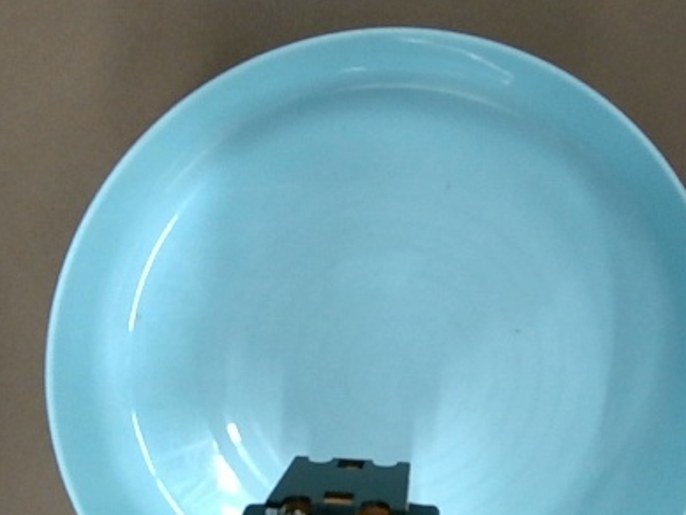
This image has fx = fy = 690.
What's the depth of the spot at pixel [39, 436] in this frame (cm)? -> 19.8 centimetres
Given 27 centimetres, is the spot at pixel [159, 154] nearer the camera than that? -> yes
Report the point-to-point distance between the spot at pixel [39, 436] and the spot at pixel [378, 397]. I need it in cm. -> 9.8 centimetres
